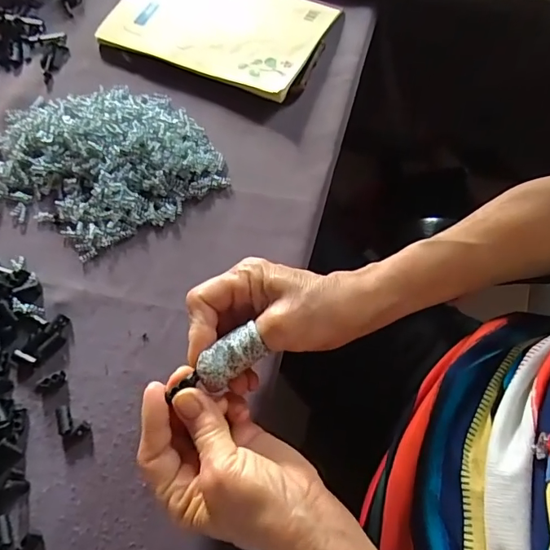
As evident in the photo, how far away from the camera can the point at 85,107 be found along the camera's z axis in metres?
0.447

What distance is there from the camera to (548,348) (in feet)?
0.982

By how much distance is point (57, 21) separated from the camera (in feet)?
1.716

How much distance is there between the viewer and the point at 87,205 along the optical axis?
416mm

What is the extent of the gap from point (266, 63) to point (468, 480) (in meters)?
0.390

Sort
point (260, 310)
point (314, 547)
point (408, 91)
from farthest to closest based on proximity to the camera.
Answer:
point (408, 91)
point (260, 310)
point (314, 547)

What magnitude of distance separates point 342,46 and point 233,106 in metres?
0.126

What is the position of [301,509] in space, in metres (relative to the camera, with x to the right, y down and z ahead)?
(0.016, 0.126, 0.253)

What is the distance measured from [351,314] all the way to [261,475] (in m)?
0.104

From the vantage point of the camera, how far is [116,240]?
0.405m

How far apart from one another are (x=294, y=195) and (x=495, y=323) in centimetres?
20.4

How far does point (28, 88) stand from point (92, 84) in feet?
0.200

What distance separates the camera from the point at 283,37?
463 mm

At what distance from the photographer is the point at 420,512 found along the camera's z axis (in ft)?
0.966

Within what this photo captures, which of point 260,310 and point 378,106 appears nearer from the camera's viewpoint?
point 260,310

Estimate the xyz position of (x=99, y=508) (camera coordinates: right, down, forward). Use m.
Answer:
(-0.112, 0.153, 0.327)

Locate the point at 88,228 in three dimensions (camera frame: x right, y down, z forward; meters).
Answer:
(-0.149, -0.038, 0.410)

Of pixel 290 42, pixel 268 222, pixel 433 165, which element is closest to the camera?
pixel 268 222

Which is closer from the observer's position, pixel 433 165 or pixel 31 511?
pixel 31 511

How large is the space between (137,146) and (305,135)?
14.6cm

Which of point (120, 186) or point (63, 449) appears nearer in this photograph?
point (63, 449)

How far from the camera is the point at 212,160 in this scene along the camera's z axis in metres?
0.423

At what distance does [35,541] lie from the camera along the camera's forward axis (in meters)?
0.320
